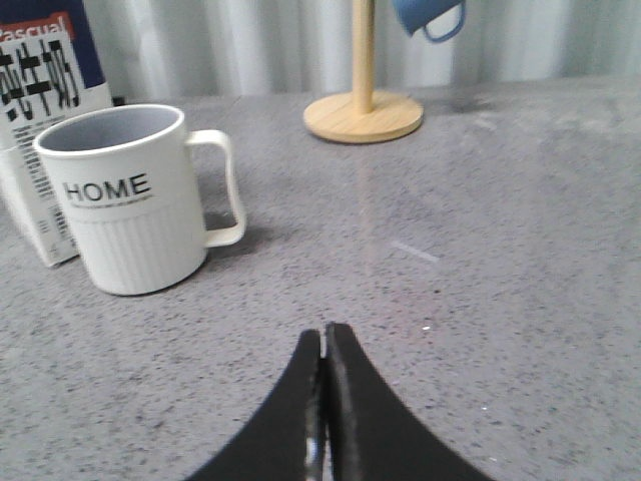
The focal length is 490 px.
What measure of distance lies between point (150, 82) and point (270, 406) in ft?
2.32

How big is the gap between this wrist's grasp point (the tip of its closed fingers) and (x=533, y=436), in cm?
13.3

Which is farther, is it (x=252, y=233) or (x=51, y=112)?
(x=252, y=233)

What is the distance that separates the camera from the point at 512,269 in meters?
0.30

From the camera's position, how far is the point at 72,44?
0.996ft

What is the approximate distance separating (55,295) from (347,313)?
0.611 ft

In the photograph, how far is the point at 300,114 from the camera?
58.7 centimetres

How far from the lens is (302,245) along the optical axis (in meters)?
0.34

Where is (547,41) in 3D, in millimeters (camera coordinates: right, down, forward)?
(296, -241, 642)

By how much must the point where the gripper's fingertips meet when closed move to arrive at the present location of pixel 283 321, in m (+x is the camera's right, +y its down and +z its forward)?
(-0.022, 0.020, 0.159)

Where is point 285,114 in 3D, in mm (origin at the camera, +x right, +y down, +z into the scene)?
(-38, -137, 591)

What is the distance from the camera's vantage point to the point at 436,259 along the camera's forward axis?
0.32 meters

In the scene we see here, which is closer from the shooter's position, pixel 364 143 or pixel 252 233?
pixel 252 233

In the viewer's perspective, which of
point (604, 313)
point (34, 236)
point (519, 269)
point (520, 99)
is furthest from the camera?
point (520, 99)

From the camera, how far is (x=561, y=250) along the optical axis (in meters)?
0.31

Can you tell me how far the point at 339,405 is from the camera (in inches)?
3.33

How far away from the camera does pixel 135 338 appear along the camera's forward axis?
0.27 m

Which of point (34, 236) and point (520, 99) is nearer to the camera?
point (34, 236)

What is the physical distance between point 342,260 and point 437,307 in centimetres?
7.3

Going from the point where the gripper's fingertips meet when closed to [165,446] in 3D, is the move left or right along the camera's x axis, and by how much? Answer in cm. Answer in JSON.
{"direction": "left", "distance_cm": 6.8}

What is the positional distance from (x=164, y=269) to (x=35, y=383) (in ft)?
0.29

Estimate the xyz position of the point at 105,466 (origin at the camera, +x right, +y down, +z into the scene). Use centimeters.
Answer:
(-8.8, 9.9, 20.7)

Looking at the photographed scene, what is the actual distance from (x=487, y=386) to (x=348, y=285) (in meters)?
0.10

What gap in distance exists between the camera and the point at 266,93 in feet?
2.29

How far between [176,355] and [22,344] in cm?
9.2

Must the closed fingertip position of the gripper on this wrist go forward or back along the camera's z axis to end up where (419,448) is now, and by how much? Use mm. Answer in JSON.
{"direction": "back", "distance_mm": 49}

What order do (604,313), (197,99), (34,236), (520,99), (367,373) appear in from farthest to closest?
(197,99), (520,99), (34,236), (604,313), (367,373)
